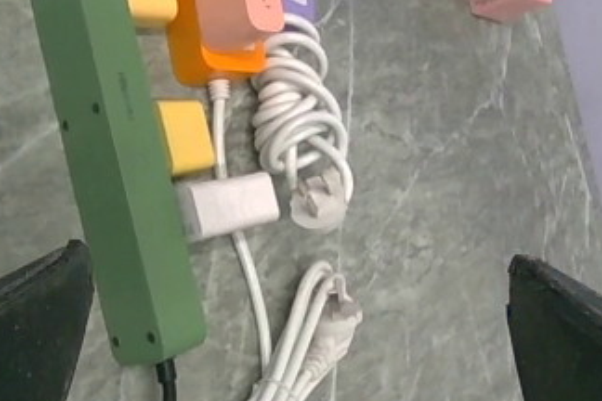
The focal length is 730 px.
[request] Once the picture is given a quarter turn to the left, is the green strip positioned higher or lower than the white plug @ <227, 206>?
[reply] lower
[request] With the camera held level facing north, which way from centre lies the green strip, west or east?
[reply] west
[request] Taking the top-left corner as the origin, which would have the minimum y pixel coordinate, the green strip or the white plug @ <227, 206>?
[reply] the green strip
